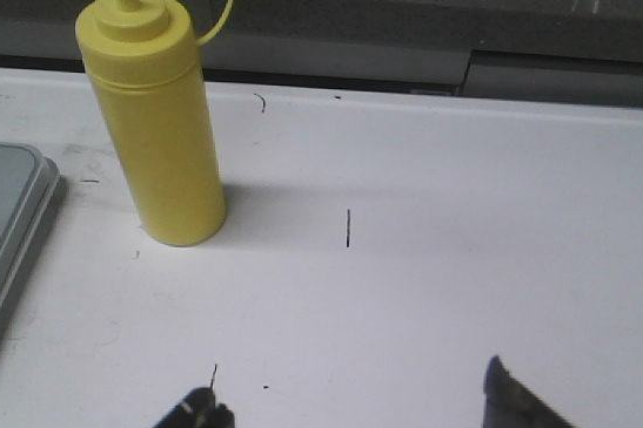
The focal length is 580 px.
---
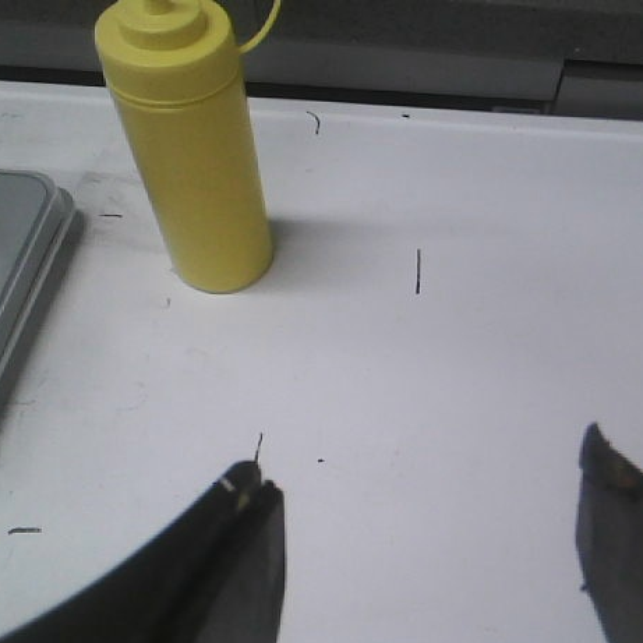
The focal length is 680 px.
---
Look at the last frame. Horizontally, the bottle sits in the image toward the left.
